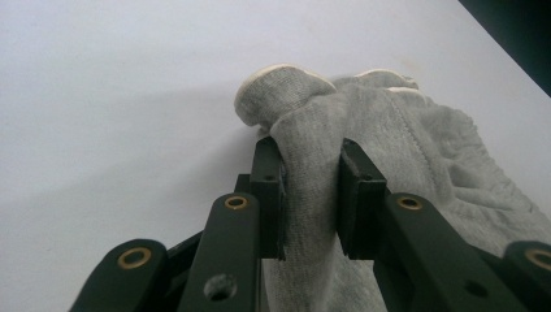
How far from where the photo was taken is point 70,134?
119 millimetres

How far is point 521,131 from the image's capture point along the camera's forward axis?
0.954 feet

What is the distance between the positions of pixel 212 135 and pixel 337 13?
0.18 m

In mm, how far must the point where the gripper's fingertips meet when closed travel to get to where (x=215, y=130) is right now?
57

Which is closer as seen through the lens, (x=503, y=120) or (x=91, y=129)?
(x=91, y=129)

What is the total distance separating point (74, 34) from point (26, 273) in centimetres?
11.3

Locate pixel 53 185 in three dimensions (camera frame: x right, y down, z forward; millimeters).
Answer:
(-86, 11, 108)

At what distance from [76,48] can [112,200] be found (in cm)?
8.2

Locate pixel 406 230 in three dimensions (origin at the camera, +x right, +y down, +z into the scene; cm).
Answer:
(2.9, 1.7, 6.2)

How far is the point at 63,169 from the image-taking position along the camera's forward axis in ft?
0.37

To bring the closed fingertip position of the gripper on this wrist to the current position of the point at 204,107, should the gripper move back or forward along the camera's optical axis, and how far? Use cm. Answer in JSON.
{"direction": "forward", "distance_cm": 4.1}

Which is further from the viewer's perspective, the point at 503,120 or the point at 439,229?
the point at 503,120

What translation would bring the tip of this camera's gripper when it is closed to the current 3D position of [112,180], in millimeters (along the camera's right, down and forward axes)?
(-78, 8, 6)

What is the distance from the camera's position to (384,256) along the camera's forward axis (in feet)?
0.24

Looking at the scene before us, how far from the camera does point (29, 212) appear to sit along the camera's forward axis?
101 mm

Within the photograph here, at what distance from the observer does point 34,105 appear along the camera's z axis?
4.68 inches

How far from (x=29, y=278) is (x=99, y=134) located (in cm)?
5.9

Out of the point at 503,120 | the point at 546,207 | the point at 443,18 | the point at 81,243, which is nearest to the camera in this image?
the point at 81,243

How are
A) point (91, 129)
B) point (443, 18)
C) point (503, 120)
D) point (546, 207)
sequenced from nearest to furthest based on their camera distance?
point (91, 129) → point (546, 207) → point (503, 120) → point (443, 18)

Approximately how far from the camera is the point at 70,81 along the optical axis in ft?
0.43

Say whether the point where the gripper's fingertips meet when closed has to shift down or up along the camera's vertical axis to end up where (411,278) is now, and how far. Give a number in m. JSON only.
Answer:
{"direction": "down", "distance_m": 0.023}

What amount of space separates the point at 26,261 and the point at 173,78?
101mm

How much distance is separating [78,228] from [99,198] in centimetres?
1.3

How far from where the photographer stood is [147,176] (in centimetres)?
12.4

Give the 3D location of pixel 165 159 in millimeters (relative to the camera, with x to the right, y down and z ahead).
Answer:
(-51, 1, 130)

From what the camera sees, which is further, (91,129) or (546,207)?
(546,207)

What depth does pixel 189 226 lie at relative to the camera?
0.397 feet
